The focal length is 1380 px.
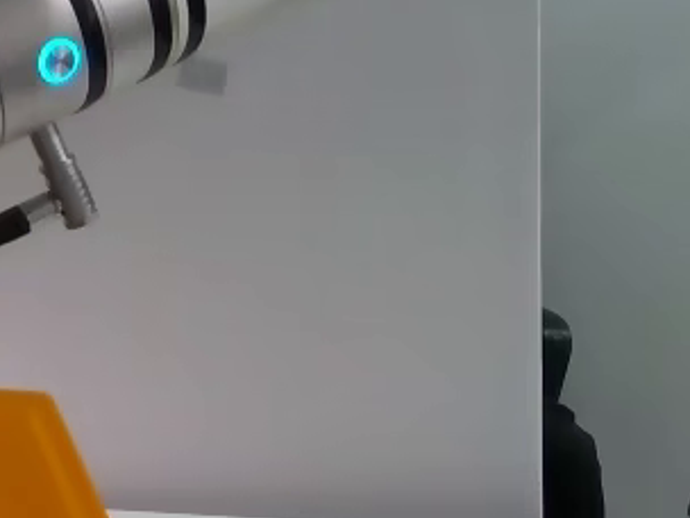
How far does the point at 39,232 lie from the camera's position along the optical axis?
2.814ft

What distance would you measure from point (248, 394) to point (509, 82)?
24.3cm

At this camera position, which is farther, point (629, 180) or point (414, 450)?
point (629, 180)

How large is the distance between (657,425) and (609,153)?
52.0 centimetres

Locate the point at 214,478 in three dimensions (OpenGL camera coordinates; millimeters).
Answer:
(-79, -133, -845)

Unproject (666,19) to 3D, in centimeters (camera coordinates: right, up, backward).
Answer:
(59.8, 44.7, -256.2)

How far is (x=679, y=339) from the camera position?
259.4cm

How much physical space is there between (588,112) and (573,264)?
0.951ft

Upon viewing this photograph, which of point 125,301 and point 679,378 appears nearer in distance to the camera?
point 125,301

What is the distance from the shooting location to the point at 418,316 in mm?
817

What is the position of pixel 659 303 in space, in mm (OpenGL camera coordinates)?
(589, -83, -2597)

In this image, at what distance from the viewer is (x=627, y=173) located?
2592mm

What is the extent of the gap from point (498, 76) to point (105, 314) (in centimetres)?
28.0

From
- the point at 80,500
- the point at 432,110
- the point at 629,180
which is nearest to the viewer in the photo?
the point at 80,500

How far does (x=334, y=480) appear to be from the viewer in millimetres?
832

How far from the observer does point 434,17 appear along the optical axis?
0.805m

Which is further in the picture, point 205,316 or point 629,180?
point 629,180

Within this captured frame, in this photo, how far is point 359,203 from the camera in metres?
0.819

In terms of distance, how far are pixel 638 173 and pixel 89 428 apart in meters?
1.889

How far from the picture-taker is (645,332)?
102.53 inches

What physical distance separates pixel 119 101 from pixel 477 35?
222 millimetres

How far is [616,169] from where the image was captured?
2595 mm

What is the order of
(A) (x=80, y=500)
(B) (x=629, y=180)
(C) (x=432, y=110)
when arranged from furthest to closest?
(B) (x=629, y=180) > (C) (x=432, y=110) > (A) (x=80, y=500)
